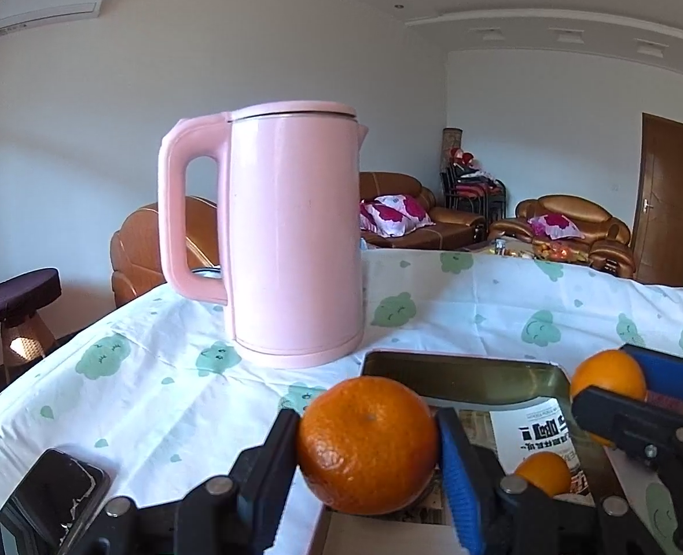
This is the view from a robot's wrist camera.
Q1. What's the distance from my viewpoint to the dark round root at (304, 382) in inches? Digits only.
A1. can't see any dark round root

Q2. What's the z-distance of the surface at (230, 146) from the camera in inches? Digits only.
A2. 10.7

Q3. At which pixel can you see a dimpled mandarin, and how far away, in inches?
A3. (367, 444), 3.6 in

